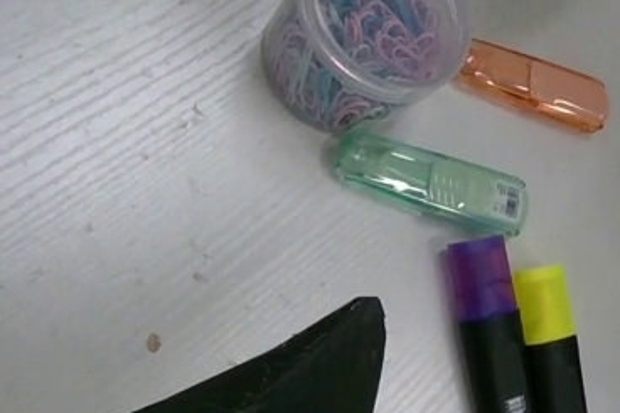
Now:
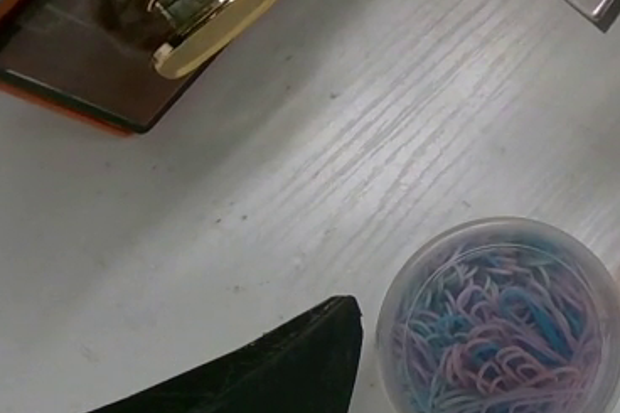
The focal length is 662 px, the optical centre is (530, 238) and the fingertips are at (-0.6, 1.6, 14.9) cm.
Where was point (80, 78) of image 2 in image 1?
out of view
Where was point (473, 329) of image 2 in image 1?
[365, 6]
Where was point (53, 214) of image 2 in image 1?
out of view
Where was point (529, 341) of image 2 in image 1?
[396, 18]
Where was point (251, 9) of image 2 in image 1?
out of view
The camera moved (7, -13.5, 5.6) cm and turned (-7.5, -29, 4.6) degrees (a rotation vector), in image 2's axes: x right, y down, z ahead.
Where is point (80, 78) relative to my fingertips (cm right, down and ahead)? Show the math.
Same point in image 1: out of view, so can't triangulate
Depth ≈ 14.8 cm
Right of the camera = (x − centre x) × depth ÷ focal length = (80 − 530) × 14.8 ÷ 662 = -10.1 cm
Down from the camera = (y − centre y) × depth ÷ focal length = (78 − 238) × 14.8 ÷ 662 = -3.6 cm
Offset = (right, down, depth) − fingertips = (-10.1, -3.6, 14.8) − (-0.6, 1.6, 14.9) = (-9.5, -5.2, -0.1) cm
Is that point where the fingertips would close? no
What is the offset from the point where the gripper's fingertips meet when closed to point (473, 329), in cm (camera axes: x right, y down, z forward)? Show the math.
Same point in image 1: (365, 6)
Lens distortion: small
Without the rotation = (365, 6) rotated by (7.5, 29, -4.6) degrees = (685, -96)
Shift in y = -96 − 329 = -425 px
Pixels from centre = -96 − 238 = -334 px
Depth = (focal length × move down − pixels from centre × move ahead) ÷ shift = (662 × (-13.5) − (-334) × 5.6) ÷ (-425) = (-8937 − (-1870.4)) ÷ (-425) = -7066.6 ÷ (-425) = 16.6 cm
Right of the camera = (x − centre x) × depth ÷ focal length = (473 − 530) × 16.6 ÷ 662 = -1.4 cm
Down from the camera = (y − centre y) × depth ÷ focal length = (329 − 238) × 16.6 ÷ 662 = 2.3 cm
Offset = (right, down, depth) − fingertips = (-1.4, 2.3, 16.6) − (-0.6, 1.6, 14.9) = (-0.8, 0.7, 1.7) cm
Is that point where the fingertips would close? maybe
